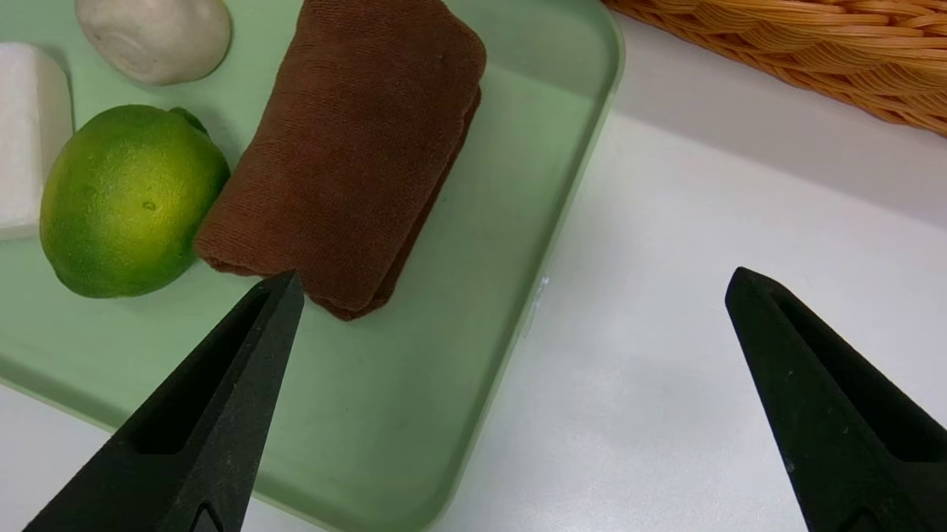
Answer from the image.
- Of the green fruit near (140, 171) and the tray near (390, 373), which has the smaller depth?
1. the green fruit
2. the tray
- 1. the green fruit
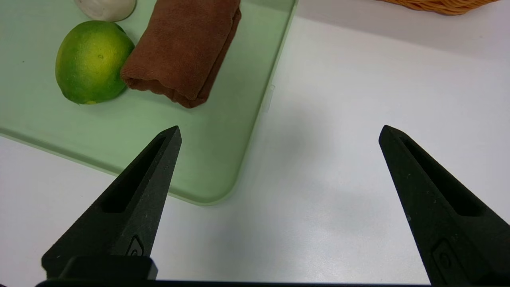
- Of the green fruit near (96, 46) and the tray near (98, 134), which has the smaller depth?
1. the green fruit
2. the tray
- 1. the green fruit
